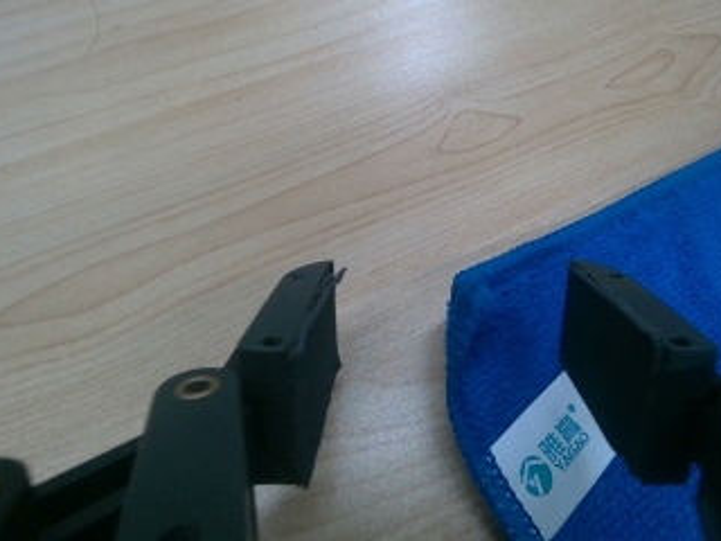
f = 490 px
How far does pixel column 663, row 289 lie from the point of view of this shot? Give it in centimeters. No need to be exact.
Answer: 11 centimeters.
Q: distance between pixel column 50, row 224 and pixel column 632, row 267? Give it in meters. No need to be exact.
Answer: 0.15 meters.
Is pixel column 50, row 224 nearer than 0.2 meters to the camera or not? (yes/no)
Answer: Yes.
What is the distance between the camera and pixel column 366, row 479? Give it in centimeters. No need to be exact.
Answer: 10 centimeters.
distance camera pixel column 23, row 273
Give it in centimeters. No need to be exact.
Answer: 13 centimeters.
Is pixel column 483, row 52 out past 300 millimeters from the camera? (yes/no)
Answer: No.
